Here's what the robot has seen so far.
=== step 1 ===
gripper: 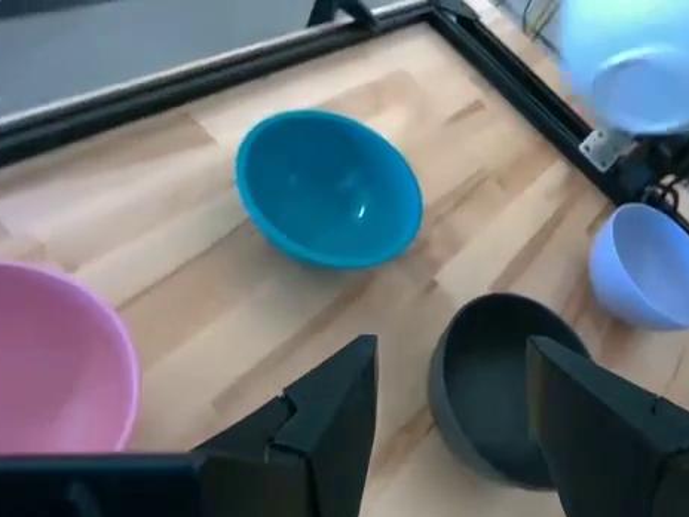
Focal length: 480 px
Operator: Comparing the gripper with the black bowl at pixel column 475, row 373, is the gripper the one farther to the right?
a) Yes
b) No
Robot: b
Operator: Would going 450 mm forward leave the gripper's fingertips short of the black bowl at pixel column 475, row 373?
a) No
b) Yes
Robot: a
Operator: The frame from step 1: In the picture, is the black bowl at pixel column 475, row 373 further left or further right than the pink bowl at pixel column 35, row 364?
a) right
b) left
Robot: a
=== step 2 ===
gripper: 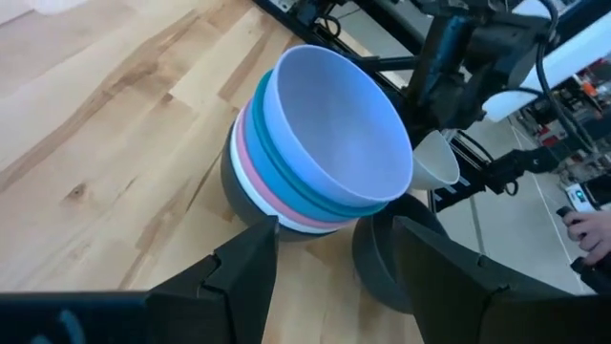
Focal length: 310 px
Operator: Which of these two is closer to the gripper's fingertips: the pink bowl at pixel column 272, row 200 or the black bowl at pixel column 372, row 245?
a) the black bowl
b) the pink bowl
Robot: b
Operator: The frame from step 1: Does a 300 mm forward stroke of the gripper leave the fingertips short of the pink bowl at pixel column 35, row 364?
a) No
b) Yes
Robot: a
